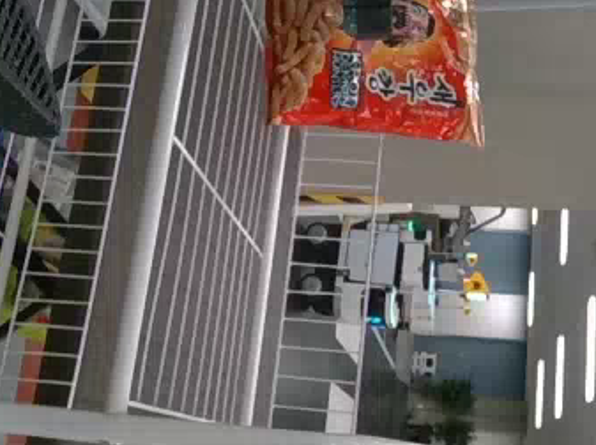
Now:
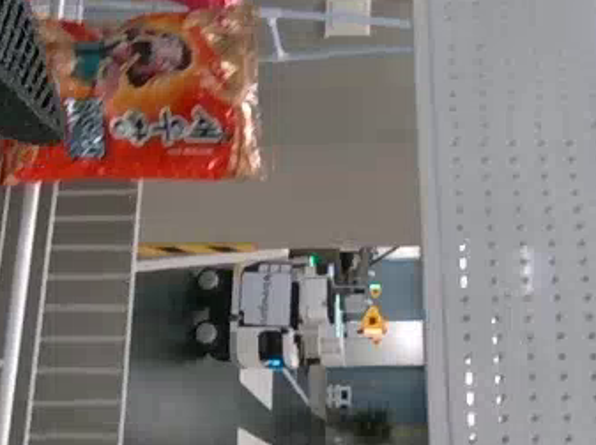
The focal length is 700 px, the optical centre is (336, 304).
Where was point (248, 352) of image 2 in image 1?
[351, 308]
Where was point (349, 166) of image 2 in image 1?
[490, 124]
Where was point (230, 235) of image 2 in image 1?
[359, 187]
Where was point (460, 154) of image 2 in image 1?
out of view
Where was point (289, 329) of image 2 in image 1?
[392, 288]
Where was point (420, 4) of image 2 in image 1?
out of view
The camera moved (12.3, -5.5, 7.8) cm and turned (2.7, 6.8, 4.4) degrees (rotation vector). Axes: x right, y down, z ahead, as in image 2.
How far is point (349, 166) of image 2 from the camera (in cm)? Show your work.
Same point in image 1: (490, 124)
Lens distortion: small
Without the rotation = (490, 124) rotated by (-2.7, -6.8, -4.4) degrees = (391, 154)
Parallax in x = 391 − 349 = 42 px
Pixels from centre = 391 − 336 = 55 px
Depth = (focal length × move right − pixels from centre × move ahead) ÷ parallax = (700 × 12.3 − 55 × 7.8) ÷ 42 = (8610 − 429) ÷ 42 = 8181 ÷ 42 = 194.8 cm
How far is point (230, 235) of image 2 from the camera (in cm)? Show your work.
Same point in image 1: (359, 187)
Lens distortion: small
Without the rotation = (359, 187) rotated by (-2.7, -6.8, -4.4) degrees = (268, 222)
Parallax in x = 268 − 230 = 38 px
Pixels from centre = 268 − 336 = -68 px
Depth = (focal length × move right − pixels from centre × move ahead) ÷ parallax = (700 × 12.3 − (-68) × 7.8) ÷ 38 = (8610 − (-530.4)) ÷ 38 = 9140.4 ÷ 38 = 240.5 cm
